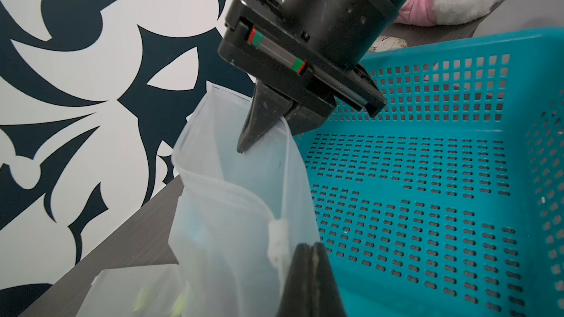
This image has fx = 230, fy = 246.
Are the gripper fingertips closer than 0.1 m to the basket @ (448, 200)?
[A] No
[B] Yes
A
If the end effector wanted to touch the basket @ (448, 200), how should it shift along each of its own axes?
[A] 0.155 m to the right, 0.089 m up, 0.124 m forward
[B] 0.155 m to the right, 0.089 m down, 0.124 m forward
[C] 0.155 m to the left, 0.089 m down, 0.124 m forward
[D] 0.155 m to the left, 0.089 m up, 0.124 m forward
B
